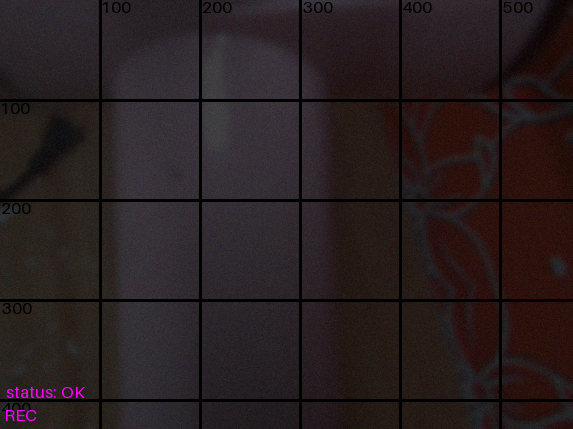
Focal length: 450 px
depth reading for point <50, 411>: 29.2 centimeters
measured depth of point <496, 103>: 56.7 centimeters
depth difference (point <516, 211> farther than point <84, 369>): 24.2 centimeters
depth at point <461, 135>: 59.9 centimeters
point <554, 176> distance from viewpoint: 52.4 centimeters
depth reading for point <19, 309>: 29.8 centimeters
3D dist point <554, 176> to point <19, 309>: 53.5 centimeters
